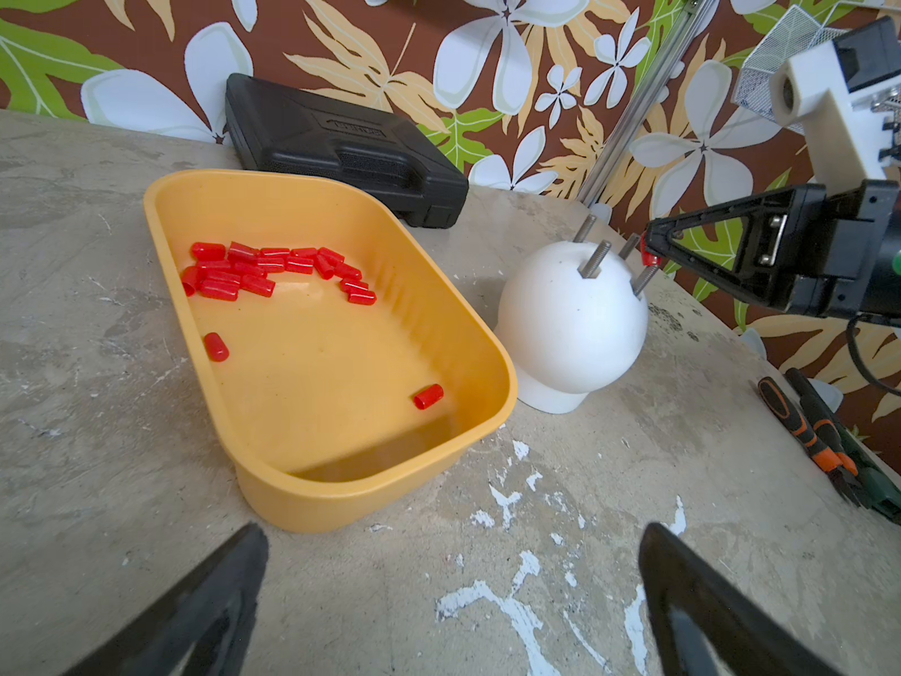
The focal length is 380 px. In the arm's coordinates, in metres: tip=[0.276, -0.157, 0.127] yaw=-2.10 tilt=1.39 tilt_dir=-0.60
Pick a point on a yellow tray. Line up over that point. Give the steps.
Yellow tray: at (331, 444)
Going straight down, the gripper lands at: (361, 672)
Offset right in the image ≈ -0.038 m
Offset up in the image ≈ 0.095 m
Image right, in the arm's axes = (cos(yaw), sin(yaw)) = (cos(-2.10), sin(-2.10)) = (-0.505, -0.863)
Image up, in the arm's axes = (-sin(yaw), cos(yaw)) = (0.863, -0.505)
Move = offset right × image right + offset up × image up = -0.038 × (-0.505, -0.863) + 0.095 × (0.863, -0.505) = (0.101, -0.015) m
New position = tip + move = (0.276, -0.157) + (0.101, -0.015) = (0.377, -0.172) m
Distance to move = √(0.101² + (-0.015)²) = 0.102 m
Lined up already (within 0.02 m)? 0.102 ≥ 0.02, so no
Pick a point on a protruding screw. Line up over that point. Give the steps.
Protruding screw: at (590, 268)
Going straight down, the gripper lands at: (361, 672)
Offset right in the image ≈ 0.101 m
Offset up in the image ≈ 0.194 m
Image right, in the arm's axes = (cos(yaw), sin(yaw)) = (cos(-2.10), sin(-2.10)) = (-0.505, -0.863)
Image up, in the arm's axes = (-sin(yaw), cos(yaw)) = (0.863, -0.505)
Move = offset right × image right + offset up × image up = 0.101 × (-0.505, -0.863) + 0.194 × (0.863, -0.505) = (0.116, -0.185) m
New position = tip + move = (0.276, -0.157) + (0.116, -0.185) = (0.392, -0.342) m
Distance to move = √(0.116² + (-0.185)²) = 0.218 m
Lined up already (within 0.02 m)? 0.218 ≥ 0.02, so no
